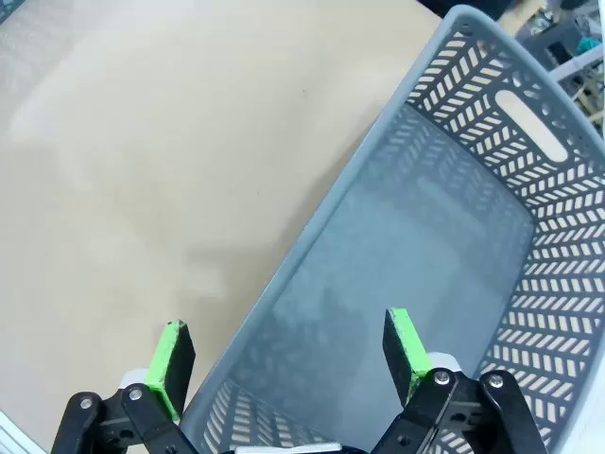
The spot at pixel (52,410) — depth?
~0.202 metres
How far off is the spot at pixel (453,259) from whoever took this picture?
~0.278 metres
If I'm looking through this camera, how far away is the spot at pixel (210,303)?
~0.242 metres
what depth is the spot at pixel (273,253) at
~0.255 metres
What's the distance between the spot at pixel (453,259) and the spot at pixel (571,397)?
~0.156 metres
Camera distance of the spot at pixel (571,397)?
~0.162 metres
